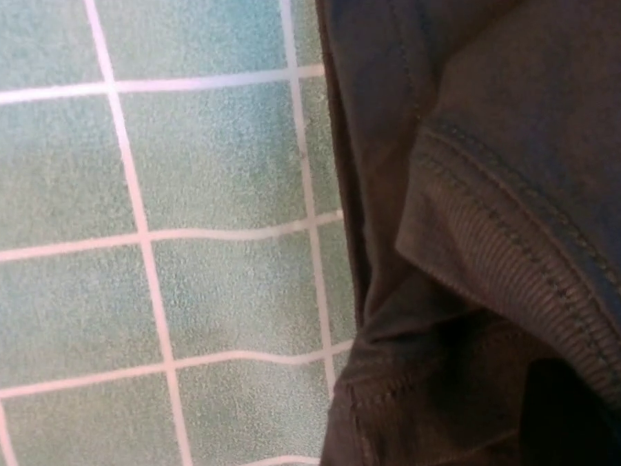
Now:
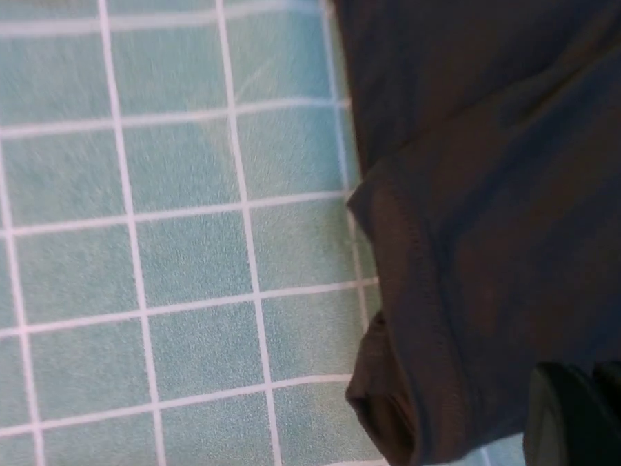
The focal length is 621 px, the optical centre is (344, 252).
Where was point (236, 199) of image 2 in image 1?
[95, 76]
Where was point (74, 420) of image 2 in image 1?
out of view
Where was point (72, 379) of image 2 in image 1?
out of view
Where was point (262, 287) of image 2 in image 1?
[153, 224]
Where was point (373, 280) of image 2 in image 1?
[336, 215]
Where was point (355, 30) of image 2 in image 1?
out of view
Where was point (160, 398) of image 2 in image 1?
[0, 383]
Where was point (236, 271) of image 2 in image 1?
[106, 198]
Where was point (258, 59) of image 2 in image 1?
out of view
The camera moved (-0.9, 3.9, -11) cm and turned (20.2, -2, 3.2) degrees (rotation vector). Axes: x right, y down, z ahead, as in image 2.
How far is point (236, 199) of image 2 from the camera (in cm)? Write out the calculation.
Same point in image 1: (95, 76)
Lens distortion: small
With the camera's turn undone = (95, 76) rotated by (-20.2, 2, -3.2) degrees = (124, 313)
Parallax in y = 313 − 199 = 114 px
Pixels from centre = 313 − 252 = 61 px
Depth = (focal length × move down − pixels from centre × move ahead) / parallax = (621 × 3.9 − 61 × (-11)) / 114 = (2421.9 − (-671)) / 114 = 3092.9 / 114 = 27.1 cm
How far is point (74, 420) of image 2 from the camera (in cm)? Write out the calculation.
Same point in image 1: out of view, so can't triangulate
Estimated depth ≈ 26.0 cm
